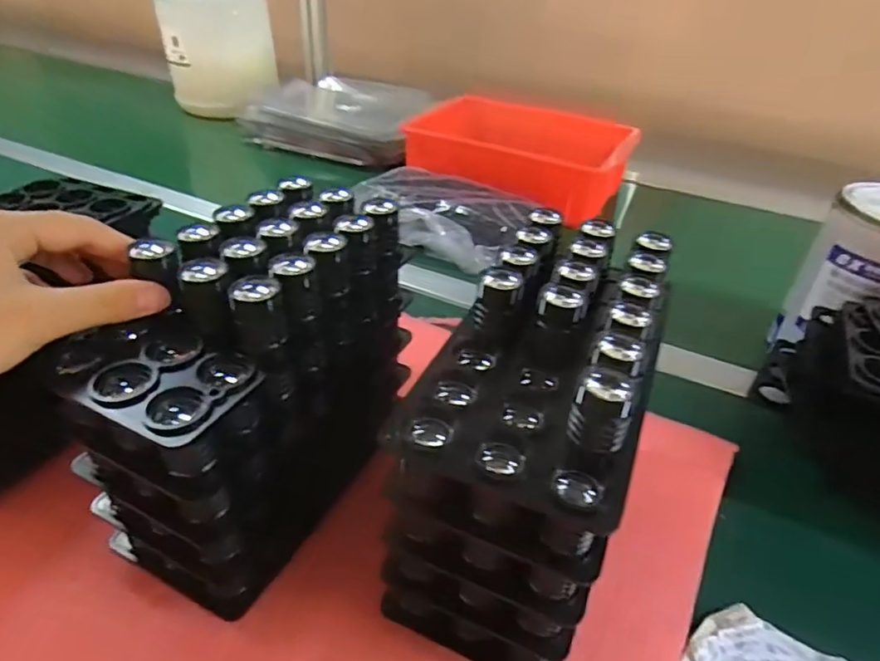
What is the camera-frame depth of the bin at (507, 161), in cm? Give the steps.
Opposite edges: (413, 117), (616, 193)
Actual size parallel to the image plane ≈ 30.9 cm
Size in the image = sqrt((616 - 413)^2 + (193 - 117)^2) = 217 px
Focal length ≈ 570 px
Distance = focal length * actual size / size in the image = 570 * 30.9 / 217 = 81.2 cm
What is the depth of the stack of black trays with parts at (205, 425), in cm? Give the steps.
Opposite edges: (227, 206), (227, 620)
Actual size parallel to the image plane ≈ 24.4 cm
Size in the image = 620 - 206 = 414 px
Distance = focal length * actual size / size in the image = 570 * 24.4 / 414 = 33.6 cm
